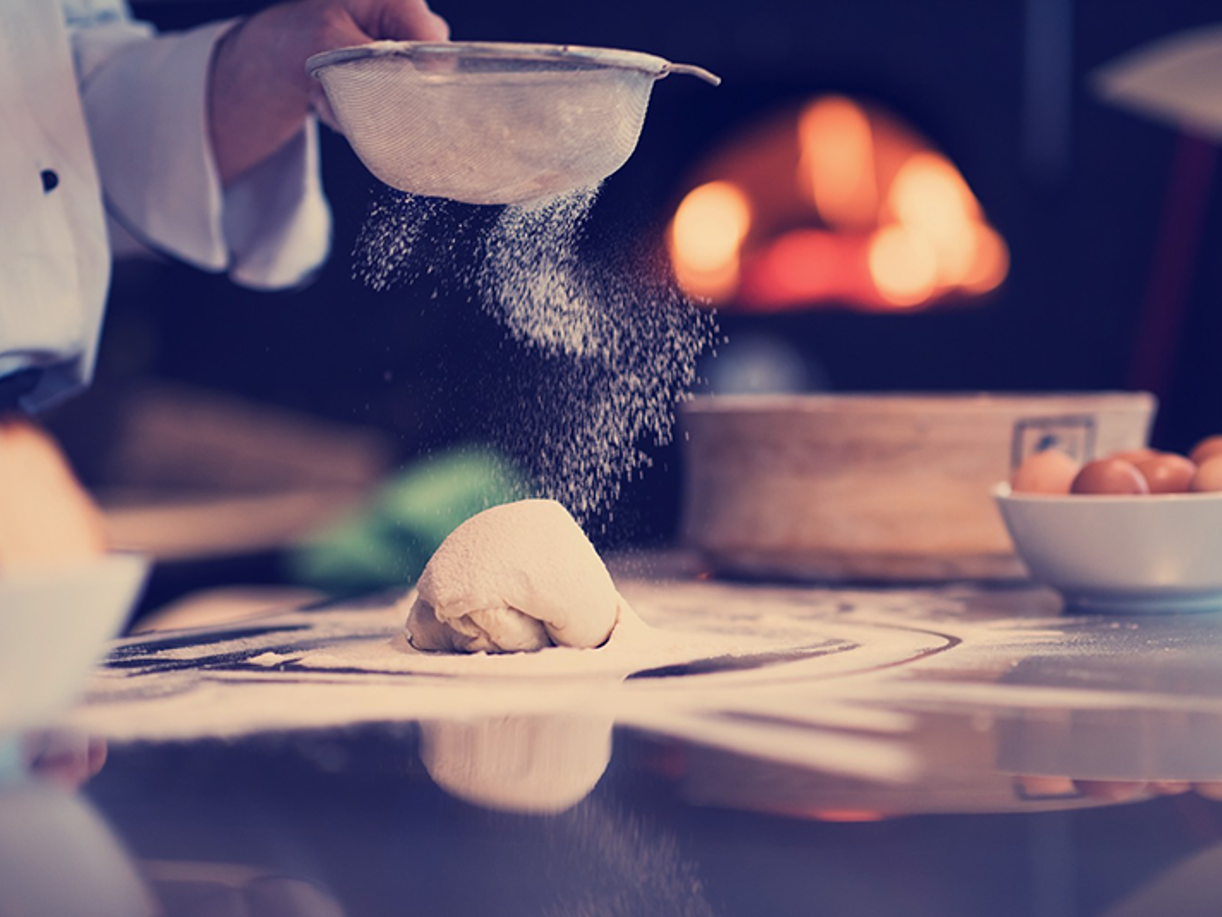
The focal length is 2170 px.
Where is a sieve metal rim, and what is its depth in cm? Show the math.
Location: (508, 52)
Edges: (313, 55), (718, 79)
Apparent size = √((718 - 313)² + (79 - 55)²) = 406 px
True size ≈ 22.8 cm
Distance = focal length · true size / apparent size = 2170 · 22.8 / 406 = 121.9 cm
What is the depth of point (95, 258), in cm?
157.3
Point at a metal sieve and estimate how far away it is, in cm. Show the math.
Location: (491, 114)
Edges: (337, 114), (714, 83)
Apparent size = √((714 - 337)² + (114 - 83)²) = 378 px
True size ≈ 21.7 cm
Distance = focal length · true size / apparent size = 2170 · 21.7 / 378 = 124.6 cm
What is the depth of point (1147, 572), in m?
1.360
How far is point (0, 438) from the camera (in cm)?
100.7
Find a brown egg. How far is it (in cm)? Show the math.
Location: (1109, 478)
Edges: (1073, 479), (1143, 478)
Apparent size = √((1143 - 1073)² + (479 - 478)²) = 70 px
True size ≈ 4.4 cm
Distance = focal length · true size / apparent size = 2170 · 4.4 / 70 = 136.4 cm
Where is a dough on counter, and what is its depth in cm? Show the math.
Location: (514, 584)
Edges: (416, 600), (610, 574)
Apparent size = √((610 - 416)² + (600 - 574)²) = 196 px
True size ≈ 11.3 cm
Distance = focal length · true size / apparent size = 2170 · 11.3 / 196 = 125.1 cm
